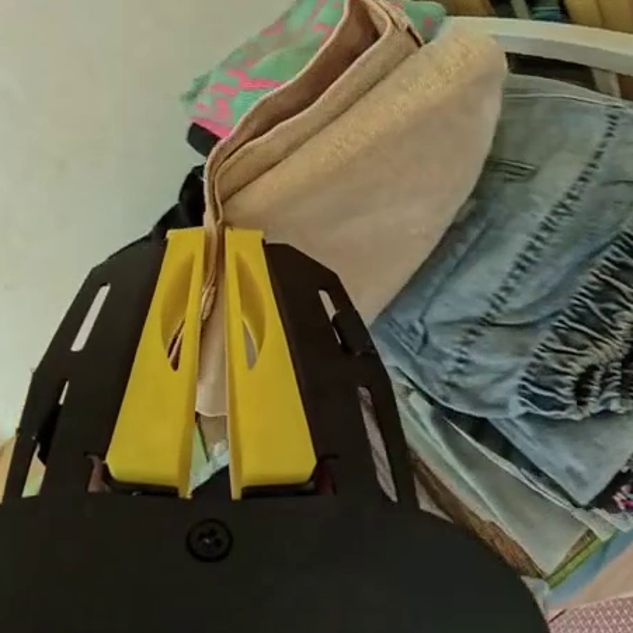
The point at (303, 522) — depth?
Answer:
55 mm
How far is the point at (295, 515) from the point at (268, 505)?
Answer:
4 mm
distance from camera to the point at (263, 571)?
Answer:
49 mm
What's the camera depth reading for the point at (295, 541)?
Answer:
53 mm
